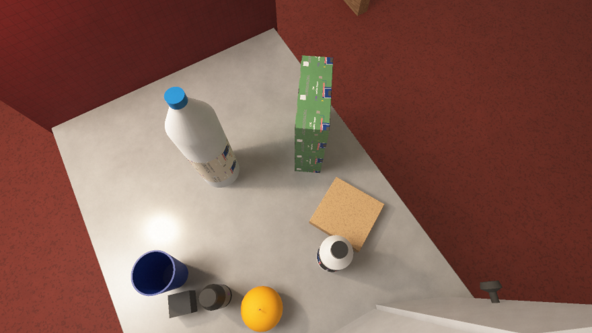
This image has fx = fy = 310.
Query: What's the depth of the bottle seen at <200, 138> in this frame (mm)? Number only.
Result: 511
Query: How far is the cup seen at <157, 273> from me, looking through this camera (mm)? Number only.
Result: 634
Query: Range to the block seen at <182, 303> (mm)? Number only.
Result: 600
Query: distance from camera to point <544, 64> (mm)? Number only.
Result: 1882
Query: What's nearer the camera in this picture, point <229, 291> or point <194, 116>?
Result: point <194, 116>
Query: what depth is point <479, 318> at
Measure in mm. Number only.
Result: 315
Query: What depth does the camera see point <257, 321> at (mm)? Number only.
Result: 563
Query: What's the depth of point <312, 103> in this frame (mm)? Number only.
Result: 562
